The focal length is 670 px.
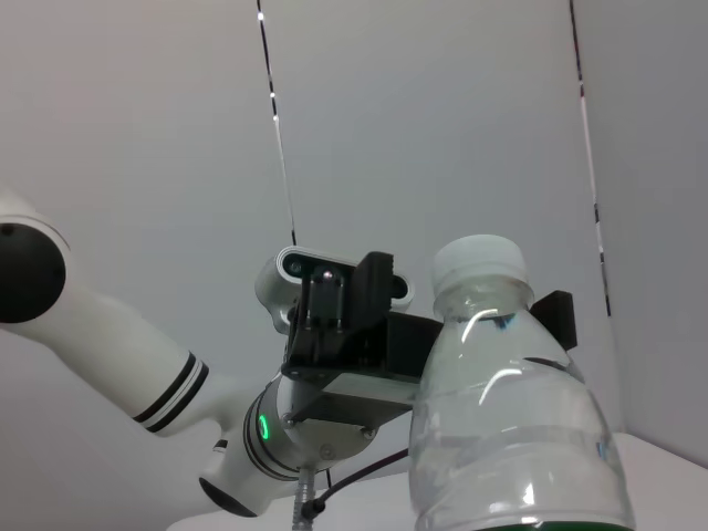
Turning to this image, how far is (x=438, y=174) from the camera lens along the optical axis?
854 millimetres

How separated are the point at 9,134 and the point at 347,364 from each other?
0.607m

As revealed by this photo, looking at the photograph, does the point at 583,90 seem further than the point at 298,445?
Yes

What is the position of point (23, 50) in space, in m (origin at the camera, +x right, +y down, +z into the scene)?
(-0.378, -0.243, 0.758)

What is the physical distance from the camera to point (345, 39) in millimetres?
827

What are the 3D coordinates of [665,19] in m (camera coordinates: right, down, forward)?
(0.320, -0.261, 0.713)

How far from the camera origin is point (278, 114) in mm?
814

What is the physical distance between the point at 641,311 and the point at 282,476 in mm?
567

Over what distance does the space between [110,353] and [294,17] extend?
1.767 feet

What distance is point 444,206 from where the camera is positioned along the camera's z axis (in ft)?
2.811

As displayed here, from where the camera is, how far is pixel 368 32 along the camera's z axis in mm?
833

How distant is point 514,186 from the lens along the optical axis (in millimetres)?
874

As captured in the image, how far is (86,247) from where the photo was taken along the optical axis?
77.4 cm

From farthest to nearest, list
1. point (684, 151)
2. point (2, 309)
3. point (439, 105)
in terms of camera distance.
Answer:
point (439, 105)
point (684, 151)
point (2, 309)

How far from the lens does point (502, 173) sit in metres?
0.871

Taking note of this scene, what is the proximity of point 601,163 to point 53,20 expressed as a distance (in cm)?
68.1

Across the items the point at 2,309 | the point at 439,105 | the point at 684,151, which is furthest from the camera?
the point at 439,105

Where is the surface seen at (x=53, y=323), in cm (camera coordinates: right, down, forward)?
(-18.1, 3.3, 39.8)

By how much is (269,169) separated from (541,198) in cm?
35.6

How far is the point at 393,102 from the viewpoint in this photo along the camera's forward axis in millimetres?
840

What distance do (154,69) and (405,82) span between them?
301mm

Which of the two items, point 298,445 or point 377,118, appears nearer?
point 298,445

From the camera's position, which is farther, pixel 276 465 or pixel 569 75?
pixel 569 75
